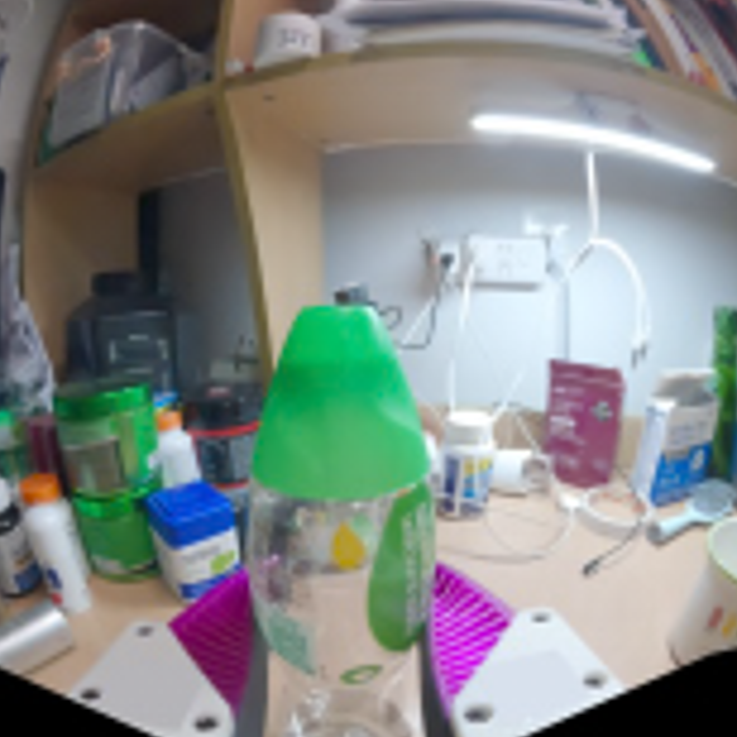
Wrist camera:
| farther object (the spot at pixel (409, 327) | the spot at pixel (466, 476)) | the spot at pixel (409, 327) |
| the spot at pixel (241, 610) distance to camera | 0.102m |
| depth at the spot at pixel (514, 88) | 0.316m |
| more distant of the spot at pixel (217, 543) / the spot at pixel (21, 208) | the spot at pixel (21, 208) |
